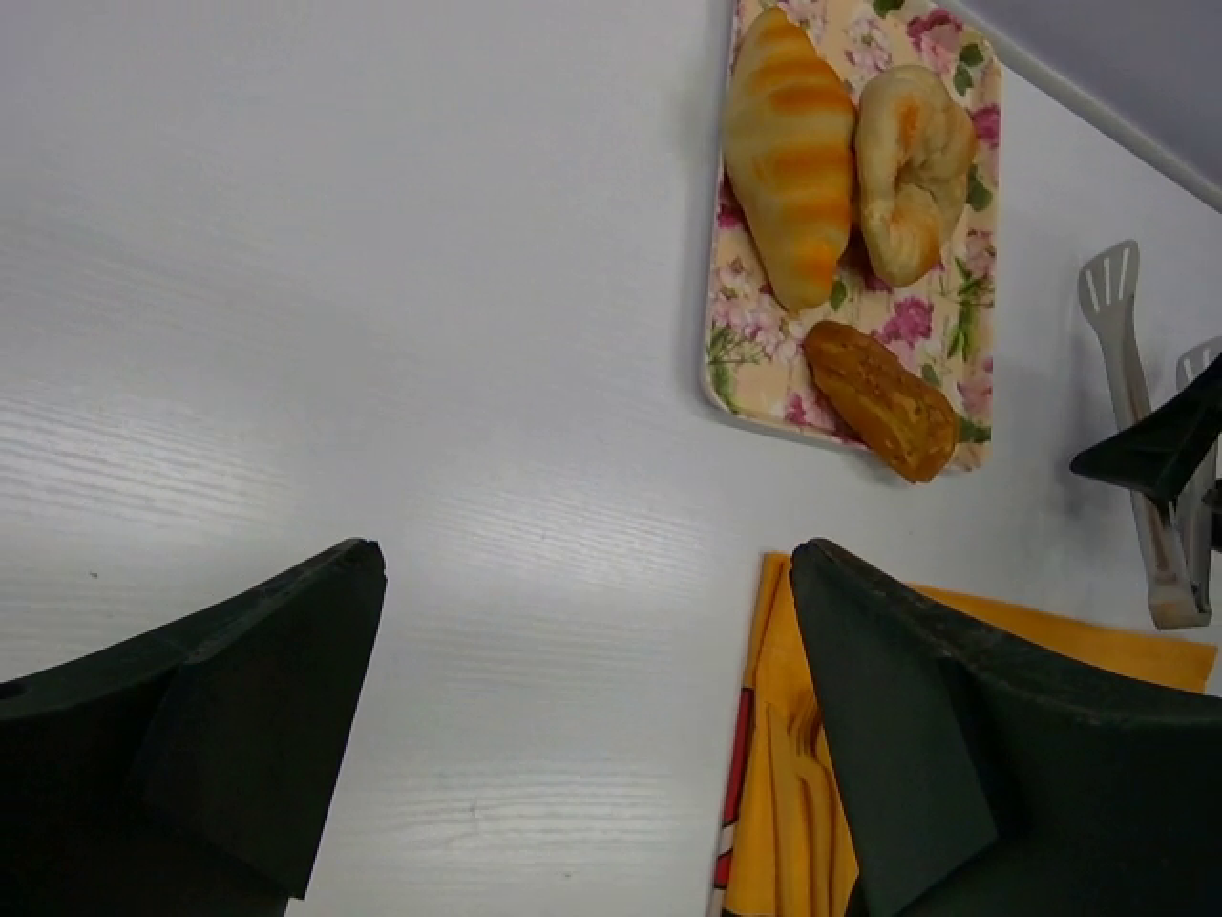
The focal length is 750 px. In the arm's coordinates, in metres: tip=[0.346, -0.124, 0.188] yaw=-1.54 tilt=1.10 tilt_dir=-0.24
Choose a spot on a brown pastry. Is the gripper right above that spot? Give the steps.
Brown pastry: at (883, 396)
Spot straight below the gripper: (403, 567)
Error right in the picture: about 0.236 m
Error up in the picture: about 0.088 m
Picture right, in the arm's axes = (cos(yaw), sin(yaw)) = (cos(-1.54), sin(-1.54)) = (0.031, -1.000)
Picture up, in the arm's axes = (-sin(yaw), cos(yaw)) = (1.000, 0.031)
Move = error right * picture right + error up * picture up = 0.236 * (0.031, -1.000) + 0.088 * (1.000, 0.031) = (0.095, -0.233) m
New position = tip + move = (0.346, -0.124) + (0.095, -0.233) = (0.441, -0.357) m
Distance to move = sqrt(0.095^2 + (-0.233)^2) = 0.252 m
Lined up (within 0.02 m)? 0.252 >= 0.02, so no
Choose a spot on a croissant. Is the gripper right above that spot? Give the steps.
Croissant: at (789, 149)
Spot straight below the gripper: (403, 567)
Error right in the picture: about 0.163 m
Error up in the picture: about 0.197 m
Picture right, in the arm's axes = (cos(yaw), sin(yaw)) = (cos(-1.54), sin(-1.54)) = (0.031, -1.000)
Picture up, in the arm's axes = (-sin(yaw), cos(yaw)) = (1.000, 0.031)
Move = error right * picture right + error up * picture up = 0.163 * (0.031, -1.000) + 0.197 * (1.000, 0.031) = (0.202, -0.157) m
New position = tip + move = (0.346, -0.124) + (0.202, -0.157) = (0.548, -0.281) m
Distance to move = sqrt(0.202^2 + (-0.157)^2) = 0.256 m
Lined up (within 0.02 m)? 0.256 >= 0.02, so no
